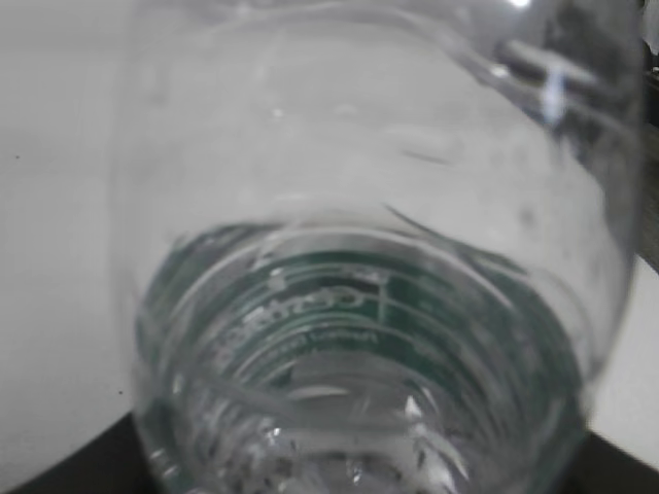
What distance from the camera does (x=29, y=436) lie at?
146 mm

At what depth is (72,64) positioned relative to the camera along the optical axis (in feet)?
0.985

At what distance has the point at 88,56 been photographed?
0.309 metres

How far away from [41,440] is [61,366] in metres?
0.025

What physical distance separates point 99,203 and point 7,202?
34mm

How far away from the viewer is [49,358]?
0.541 feet

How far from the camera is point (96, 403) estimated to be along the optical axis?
0.515 feet

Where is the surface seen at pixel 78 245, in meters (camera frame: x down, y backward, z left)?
(0.005, -0.202, 0.101)

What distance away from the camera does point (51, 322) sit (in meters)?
0.175

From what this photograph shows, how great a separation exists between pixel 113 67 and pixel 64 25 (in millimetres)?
56

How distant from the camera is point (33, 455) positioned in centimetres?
14.2

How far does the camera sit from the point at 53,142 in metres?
0.245

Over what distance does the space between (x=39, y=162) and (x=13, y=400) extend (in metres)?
0.122

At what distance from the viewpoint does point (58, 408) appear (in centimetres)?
15.4

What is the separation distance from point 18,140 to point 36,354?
12.3cm

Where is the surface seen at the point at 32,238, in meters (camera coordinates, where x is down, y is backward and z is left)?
(0.002, -0.200, 0.118)

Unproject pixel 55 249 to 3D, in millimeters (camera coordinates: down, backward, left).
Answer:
(7, -198, 108)

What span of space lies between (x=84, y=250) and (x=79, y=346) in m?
0.045
